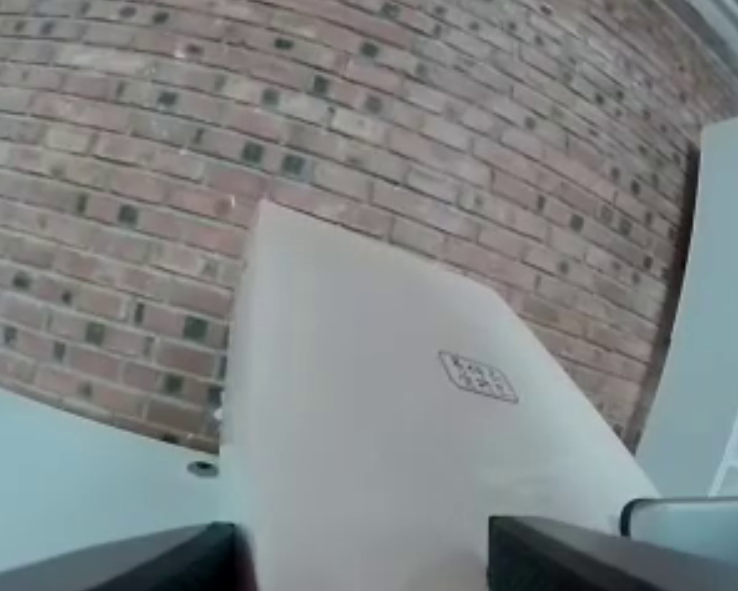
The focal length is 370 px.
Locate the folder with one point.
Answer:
(392, 539)

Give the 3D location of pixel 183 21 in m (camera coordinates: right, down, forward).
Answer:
(-0.369, -0.571, 0.645)

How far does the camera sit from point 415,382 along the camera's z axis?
12.5 cm

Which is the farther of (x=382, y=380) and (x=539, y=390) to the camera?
(x=539, y=390)

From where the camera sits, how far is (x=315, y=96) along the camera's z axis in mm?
706

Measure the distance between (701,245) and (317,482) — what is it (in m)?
1.197

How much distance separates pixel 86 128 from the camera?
608 mm

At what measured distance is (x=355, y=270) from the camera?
0.524ft

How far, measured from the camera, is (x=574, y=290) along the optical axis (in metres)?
0.844

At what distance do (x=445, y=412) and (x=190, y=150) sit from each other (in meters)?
0.718

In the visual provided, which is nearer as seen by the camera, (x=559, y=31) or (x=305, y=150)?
(x=305, y=150)

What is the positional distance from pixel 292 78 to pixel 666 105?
3.553ft

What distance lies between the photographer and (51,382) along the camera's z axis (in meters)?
0.593

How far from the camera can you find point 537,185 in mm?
818

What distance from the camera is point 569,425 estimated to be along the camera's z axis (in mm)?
146

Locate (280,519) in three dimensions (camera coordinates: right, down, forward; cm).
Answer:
(-2.0, 5.1, 7.4)

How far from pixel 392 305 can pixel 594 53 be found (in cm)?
114.8

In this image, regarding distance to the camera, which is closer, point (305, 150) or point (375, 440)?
point (375, 440)
